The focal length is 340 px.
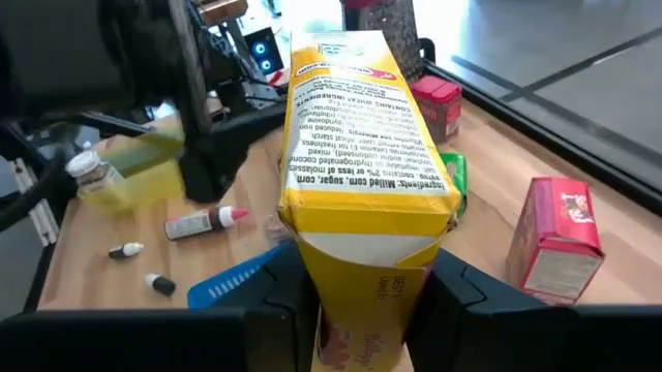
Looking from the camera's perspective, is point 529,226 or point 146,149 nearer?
point 529,226

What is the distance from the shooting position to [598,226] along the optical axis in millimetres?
371

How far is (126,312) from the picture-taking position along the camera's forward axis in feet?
0.12

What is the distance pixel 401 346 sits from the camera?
87mm

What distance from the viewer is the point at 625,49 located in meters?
2.01

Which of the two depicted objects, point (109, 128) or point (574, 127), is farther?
point (574, 127)

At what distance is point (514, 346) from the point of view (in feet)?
0.15

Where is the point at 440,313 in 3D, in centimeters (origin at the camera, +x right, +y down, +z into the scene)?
(2.2, 2.6, 6.8)

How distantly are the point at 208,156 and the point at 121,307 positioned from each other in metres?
0.36

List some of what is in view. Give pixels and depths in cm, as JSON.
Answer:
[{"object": "carton", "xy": [361, 155], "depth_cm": 6.9}]

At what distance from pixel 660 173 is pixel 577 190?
1.64 m

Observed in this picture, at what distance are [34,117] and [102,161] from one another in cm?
44.5

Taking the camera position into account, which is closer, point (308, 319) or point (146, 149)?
point (308, 319)

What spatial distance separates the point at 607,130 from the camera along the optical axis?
161.0cm

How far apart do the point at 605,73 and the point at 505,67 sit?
1.730 feet

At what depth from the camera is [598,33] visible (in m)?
2.20

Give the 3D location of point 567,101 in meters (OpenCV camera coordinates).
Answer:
(1.289, -0.443, 1.809)

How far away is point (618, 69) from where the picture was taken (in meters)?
1.89
